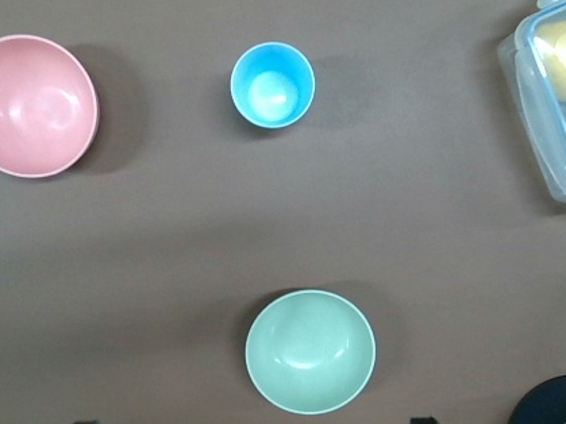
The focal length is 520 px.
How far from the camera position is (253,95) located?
1.798 feet

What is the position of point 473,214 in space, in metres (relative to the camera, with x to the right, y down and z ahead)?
(0.210, 0.002, 0.571)

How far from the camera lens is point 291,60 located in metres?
0.52

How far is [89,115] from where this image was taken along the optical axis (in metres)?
0.54

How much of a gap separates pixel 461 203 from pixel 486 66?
0.15 m

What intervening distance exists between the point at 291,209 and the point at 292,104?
0.11m

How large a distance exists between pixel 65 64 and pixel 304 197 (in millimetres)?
277

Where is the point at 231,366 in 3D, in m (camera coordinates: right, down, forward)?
(-0.058, 0.176, 0.589)

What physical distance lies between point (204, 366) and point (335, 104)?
0.33 m

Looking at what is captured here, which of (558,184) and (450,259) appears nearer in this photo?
(558,184)

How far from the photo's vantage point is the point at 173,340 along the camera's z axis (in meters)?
0.58

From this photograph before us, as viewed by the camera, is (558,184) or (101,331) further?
(101,331)

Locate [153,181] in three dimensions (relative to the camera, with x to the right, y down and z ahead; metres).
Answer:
(-0.139, -0.032, 0.566)

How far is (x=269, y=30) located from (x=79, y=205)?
275 millimetres

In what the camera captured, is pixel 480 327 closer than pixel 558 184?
No

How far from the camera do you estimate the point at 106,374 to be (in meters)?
0.59

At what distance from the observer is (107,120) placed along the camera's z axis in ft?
1.83

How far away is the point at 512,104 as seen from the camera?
1.831ft

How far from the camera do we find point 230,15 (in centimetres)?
54.7

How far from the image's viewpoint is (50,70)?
541 mm

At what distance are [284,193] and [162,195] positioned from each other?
0.13 m
